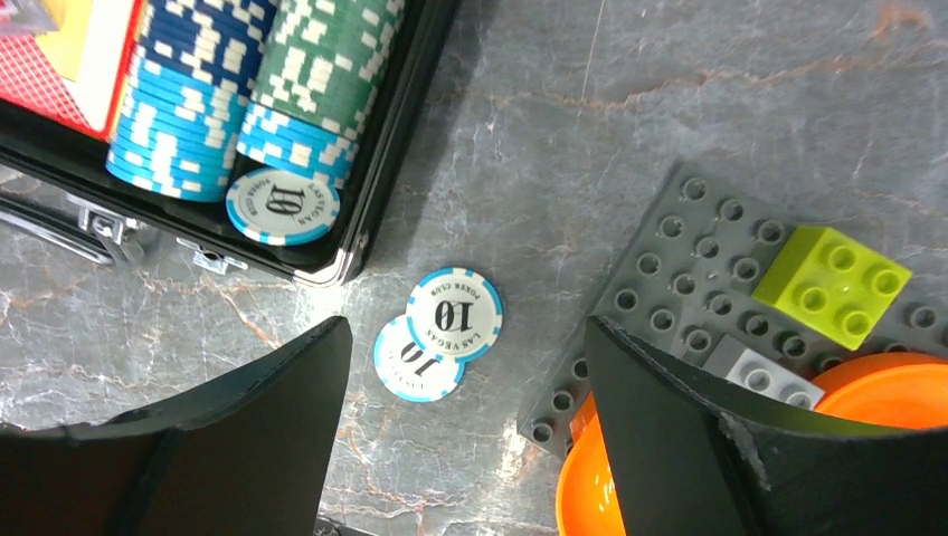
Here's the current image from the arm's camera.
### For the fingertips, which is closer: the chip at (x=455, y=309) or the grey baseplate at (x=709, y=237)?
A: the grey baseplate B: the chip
B

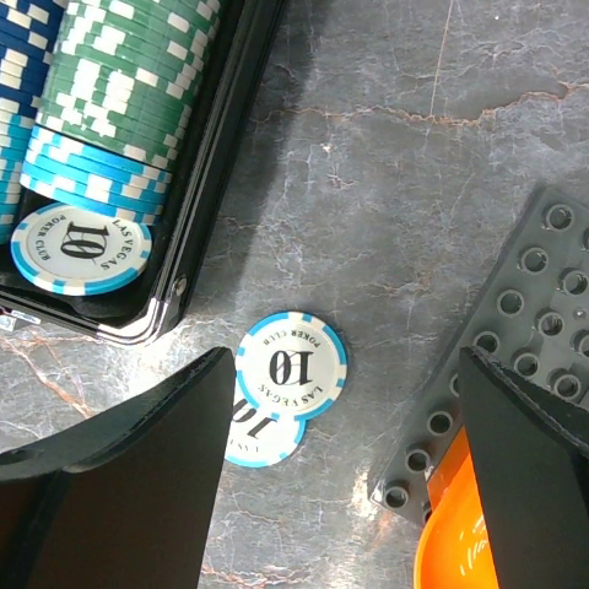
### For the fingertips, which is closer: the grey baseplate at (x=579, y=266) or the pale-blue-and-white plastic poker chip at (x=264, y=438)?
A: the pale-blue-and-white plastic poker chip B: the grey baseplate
A

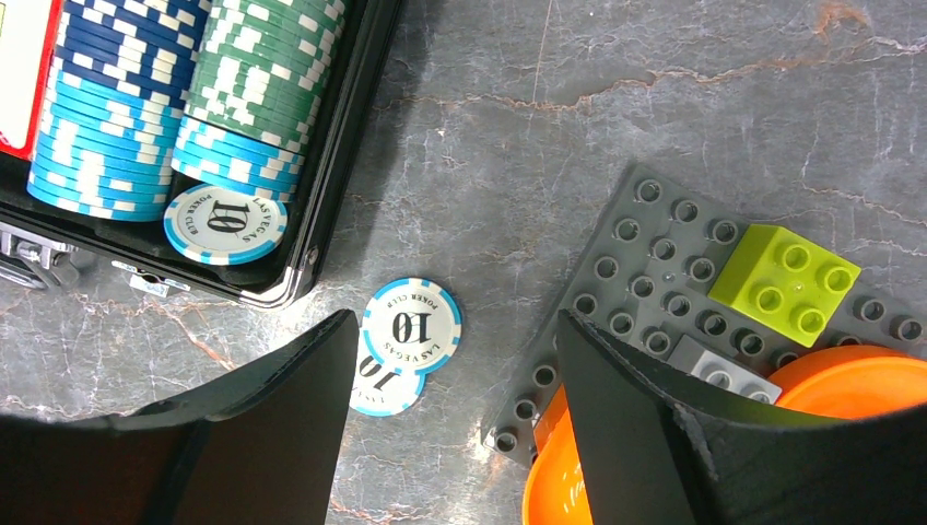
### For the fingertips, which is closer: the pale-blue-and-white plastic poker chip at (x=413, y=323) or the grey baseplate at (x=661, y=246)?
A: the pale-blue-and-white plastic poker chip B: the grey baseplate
A

